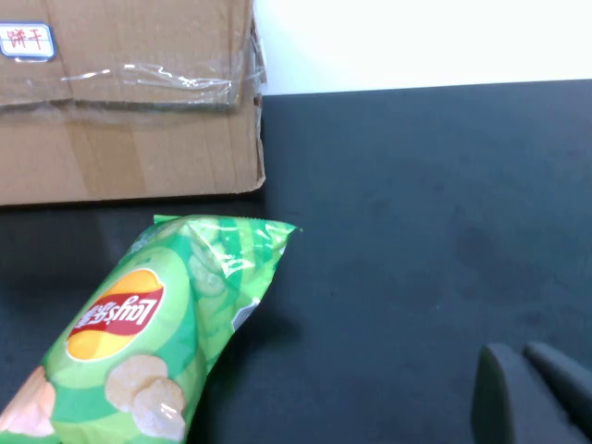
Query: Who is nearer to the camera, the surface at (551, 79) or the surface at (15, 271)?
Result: surface at (15, 271)
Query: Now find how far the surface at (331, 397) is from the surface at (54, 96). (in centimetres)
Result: 28.8
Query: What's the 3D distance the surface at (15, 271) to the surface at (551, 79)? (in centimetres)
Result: 59.5
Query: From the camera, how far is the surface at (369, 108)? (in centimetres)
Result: 59.8
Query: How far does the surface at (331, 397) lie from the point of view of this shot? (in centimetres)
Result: 33.6
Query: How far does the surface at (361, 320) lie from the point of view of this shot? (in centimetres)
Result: 38.1
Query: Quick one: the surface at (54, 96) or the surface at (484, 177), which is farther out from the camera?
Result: surface at (484, 177)
